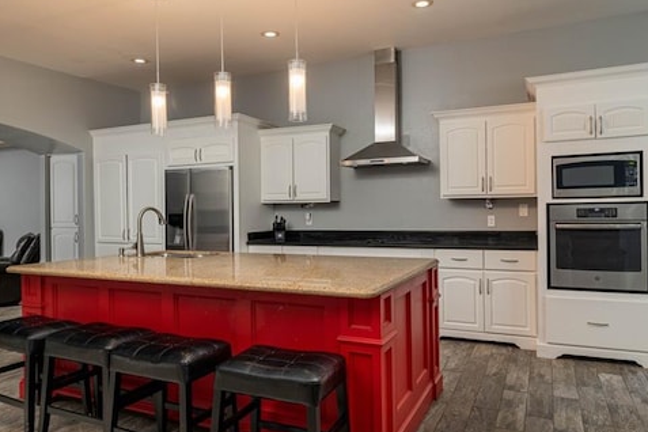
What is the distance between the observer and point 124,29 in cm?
415

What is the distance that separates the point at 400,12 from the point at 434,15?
0.31 meters

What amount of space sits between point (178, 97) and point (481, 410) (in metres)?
5.07

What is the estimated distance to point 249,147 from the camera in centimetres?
502

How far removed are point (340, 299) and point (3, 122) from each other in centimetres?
452

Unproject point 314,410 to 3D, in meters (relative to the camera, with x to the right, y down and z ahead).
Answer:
(-0.04, 0.73, 1.76)

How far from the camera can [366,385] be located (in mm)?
2087

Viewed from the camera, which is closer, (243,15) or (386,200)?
(243,15)

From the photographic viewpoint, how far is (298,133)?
16.4 feet

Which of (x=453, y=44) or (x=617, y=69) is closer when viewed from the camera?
(x=617, y=69)

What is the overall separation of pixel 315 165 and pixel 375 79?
1098 millimetres

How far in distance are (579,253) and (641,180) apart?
0.70 meters

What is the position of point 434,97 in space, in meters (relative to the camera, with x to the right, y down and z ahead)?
(1.13, -1.22, 4.77)

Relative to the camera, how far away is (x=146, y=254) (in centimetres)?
342

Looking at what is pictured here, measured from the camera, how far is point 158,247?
5.27 meters

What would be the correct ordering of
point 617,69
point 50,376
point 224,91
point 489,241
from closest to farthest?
point 50,376, point 224,91, point 617,69, point 489,241

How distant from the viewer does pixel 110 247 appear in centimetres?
565

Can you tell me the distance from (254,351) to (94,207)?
452 cm

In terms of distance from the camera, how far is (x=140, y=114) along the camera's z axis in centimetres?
643

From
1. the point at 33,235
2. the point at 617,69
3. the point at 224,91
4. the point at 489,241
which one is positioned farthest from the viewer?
the point at 33,235

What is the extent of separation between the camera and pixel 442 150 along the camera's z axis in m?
4.41

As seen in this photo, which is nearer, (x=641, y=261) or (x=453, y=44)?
(x=641, y=261)

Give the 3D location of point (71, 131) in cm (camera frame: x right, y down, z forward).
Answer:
(-298, -101, 549)
